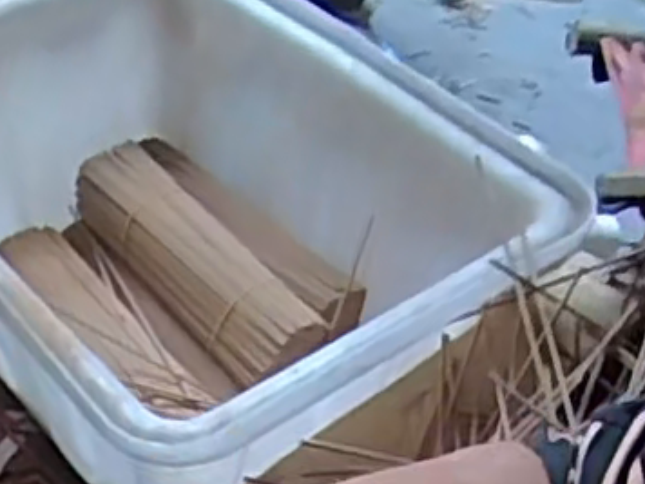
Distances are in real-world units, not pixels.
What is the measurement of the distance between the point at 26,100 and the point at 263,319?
350 millimetres

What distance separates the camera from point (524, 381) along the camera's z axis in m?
0.801

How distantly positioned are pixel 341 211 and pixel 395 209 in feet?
0.157

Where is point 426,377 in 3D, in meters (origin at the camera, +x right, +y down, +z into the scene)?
(0.076, 0.104, 0.853)

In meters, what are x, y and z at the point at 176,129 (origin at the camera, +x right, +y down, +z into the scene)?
(-0.153, -0.115, 1.148)

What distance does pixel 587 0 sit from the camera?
5.461 ft

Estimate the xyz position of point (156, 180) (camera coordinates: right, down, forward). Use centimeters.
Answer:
(-16.5, -6.1, 109.1)

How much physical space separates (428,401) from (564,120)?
28.34 inches

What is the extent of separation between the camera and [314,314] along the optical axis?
0.976 metres

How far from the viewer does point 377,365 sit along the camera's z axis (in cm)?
74.0

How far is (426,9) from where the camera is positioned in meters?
1.617

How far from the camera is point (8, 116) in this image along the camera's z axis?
1.105m

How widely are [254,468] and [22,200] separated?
0.555m

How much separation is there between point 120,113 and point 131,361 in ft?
0.966

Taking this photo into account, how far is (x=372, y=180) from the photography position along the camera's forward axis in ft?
3.282

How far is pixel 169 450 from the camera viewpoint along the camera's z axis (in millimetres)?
666

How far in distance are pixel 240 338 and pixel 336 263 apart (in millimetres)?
128

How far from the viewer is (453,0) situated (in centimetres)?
163.5
